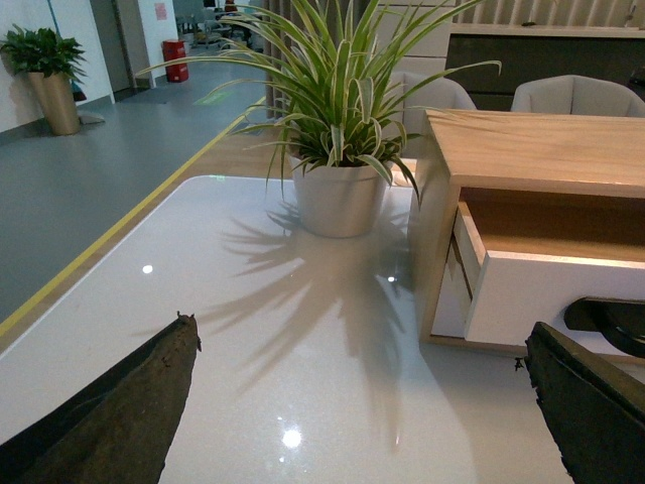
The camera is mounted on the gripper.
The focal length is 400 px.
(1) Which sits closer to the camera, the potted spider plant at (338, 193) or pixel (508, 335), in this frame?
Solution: Pixel (508, 335)
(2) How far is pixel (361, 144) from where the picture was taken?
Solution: 0.576 metres
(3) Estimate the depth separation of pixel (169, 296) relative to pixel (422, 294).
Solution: 0.082 metres
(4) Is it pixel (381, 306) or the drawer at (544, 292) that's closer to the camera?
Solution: The drawer at (544, 292)
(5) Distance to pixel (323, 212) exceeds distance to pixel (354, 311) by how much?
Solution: 0.126 metres
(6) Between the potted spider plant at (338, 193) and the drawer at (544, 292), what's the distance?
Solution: 0.376 metres
